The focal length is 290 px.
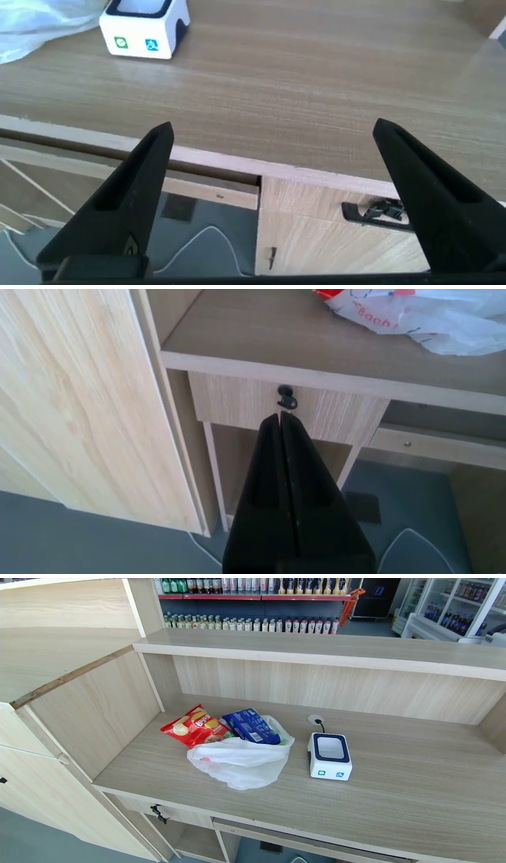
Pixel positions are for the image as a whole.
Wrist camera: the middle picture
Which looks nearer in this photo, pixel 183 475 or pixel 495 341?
pixel 495 341

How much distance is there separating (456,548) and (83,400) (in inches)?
46.54

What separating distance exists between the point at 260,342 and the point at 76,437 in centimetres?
40.8

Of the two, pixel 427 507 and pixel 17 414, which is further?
pixel 427 507

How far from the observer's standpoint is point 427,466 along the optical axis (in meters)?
1.135

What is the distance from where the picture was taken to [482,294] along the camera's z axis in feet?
1.155

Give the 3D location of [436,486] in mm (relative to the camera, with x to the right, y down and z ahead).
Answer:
(716, 213, 1117)

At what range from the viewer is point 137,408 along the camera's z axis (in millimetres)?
467

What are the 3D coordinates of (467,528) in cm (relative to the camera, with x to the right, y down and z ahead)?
(72.4, 32.5, 96.0)

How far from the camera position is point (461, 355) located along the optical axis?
0.393 metres

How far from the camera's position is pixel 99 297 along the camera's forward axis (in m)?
0.335

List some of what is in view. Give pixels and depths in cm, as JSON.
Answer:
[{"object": "small black drawer key", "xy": [287, 399], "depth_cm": 40.7}]

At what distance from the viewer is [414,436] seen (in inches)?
17.46

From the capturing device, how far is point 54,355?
40.8 cm

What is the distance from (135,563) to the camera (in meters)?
0.970

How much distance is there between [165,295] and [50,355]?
0.190 m

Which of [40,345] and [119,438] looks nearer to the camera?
[40,345]

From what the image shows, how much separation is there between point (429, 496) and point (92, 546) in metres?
1.258
